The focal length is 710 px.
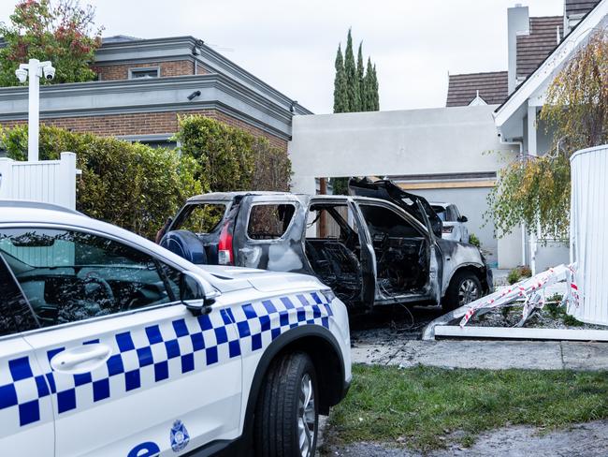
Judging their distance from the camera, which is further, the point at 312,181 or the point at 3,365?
the point at 312,181

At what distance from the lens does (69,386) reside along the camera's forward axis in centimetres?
251

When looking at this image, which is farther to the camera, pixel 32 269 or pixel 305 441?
pixel 305 441

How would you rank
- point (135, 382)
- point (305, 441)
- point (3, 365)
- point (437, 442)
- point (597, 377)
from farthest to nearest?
point (597, 377) > point (437, 442) > point (305, 441) > point (135, 382) > point (3, 365)

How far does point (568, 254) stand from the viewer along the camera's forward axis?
531 inches

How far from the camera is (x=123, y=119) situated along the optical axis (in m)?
14.4

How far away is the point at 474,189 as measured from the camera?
26312 mm

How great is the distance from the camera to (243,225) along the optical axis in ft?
22.9

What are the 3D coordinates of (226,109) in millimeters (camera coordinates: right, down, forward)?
(-1515, -2342, 13953)

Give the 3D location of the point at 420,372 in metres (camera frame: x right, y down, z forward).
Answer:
(1.04, 1.28, 6.33)

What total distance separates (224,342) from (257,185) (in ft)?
36.4

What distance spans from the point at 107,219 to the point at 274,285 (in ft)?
21.0

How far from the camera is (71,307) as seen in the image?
2805 millimetres

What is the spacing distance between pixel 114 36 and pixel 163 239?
20462 mm

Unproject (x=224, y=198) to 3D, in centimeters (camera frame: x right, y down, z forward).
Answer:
(-82, -31, 725)

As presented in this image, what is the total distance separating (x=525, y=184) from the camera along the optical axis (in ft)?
35.5

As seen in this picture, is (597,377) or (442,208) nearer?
(597,377)

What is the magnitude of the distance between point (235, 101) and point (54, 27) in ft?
33.5

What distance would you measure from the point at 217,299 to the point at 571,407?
305 centimetres

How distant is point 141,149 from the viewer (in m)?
10.1

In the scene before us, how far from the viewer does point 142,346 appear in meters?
2.86

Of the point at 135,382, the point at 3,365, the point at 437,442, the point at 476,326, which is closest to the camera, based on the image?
the point at 3,365

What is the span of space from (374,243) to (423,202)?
81 cm
